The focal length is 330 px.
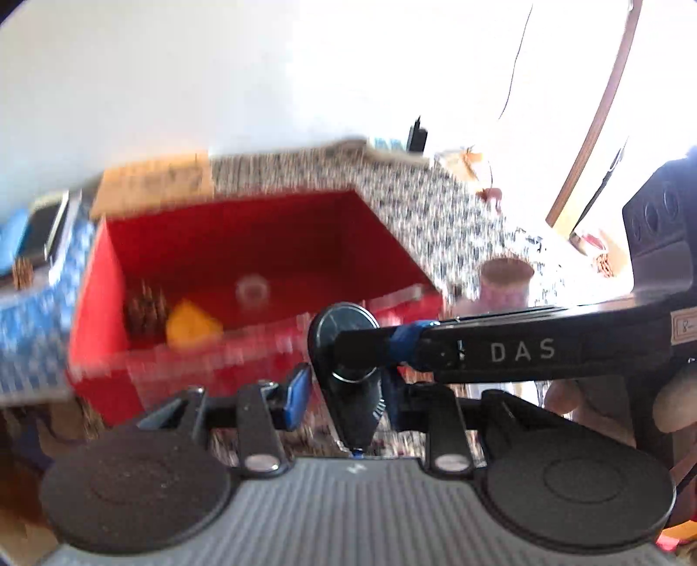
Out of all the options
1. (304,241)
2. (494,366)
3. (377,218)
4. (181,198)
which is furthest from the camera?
(181,198)

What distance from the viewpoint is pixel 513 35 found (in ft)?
2.143

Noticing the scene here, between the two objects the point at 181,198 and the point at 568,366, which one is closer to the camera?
the point at 568,366

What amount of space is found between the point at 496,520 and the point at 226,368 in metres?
0.191

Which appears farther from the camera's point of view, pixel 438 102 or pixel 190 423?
pixel 438 102

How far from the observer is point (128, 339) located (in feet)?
0.914

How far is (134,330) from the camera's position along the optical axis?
286mm

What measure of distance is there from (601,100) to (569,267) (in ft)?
3.654

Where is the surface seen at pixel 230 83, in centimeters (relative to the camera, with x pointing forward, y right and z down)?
(52.7, -26.3, -42.1)

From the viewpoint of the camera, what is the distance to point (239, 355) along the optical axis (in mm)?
193

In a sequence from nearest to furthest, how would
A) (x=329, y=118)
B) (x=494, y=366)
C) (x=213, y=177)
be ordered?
(x=494, y=366) < (x=213, y=177) < (x=329, y=118)

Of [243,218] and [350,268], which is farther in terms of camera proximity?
[350,268]

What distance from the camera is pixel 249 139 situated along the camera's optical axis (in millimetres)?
638

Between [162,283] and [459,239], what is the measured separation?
47.0cm

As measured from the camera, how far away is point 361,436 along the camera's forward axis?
124mm

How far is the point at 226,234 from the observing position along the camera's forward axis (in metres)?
0.333

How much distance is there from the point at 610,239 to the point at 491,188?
5.198 feet

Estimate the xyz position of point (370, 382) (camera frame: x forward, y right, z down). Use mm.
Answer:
(134, 5, 40)

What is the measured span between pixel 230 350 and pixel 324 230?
0.230 m

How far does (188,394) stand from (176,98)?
663mm

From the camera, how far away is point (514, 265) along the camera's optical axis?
1.342 feet

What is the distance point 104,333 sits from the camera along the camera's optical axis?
0.207 meters

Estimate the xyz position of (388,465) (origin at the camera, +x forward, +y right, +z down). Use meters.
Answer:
(0.061, 0.006, 0.037)
